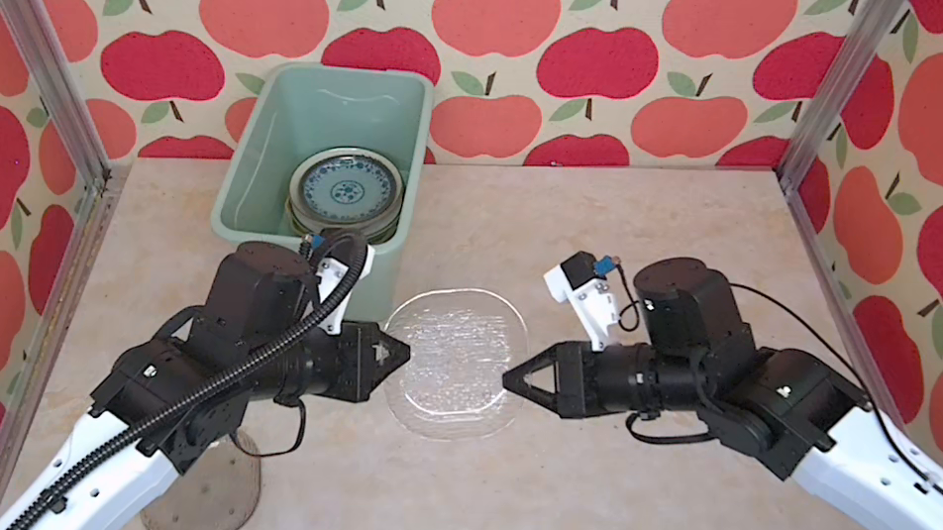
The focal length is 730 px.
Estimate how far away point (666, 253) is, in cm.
112.9
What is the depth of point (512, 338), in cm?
69.7
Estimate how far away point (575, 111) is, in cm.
119.6
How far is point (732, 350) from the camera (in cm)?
55.6
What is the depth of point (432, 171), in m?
1.254
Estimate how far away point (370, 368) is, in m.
0.677
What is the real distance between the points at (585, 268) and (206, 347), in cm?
34.1
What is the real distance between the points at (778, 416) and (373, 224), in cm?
67.9
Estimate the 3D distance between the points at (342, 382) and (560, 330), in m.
0.506
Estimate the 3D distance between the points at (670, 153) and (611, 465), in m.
0.598
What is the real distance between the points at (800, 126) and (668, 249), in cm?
32.2
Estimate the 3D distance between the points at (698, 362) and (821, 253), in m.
0.802
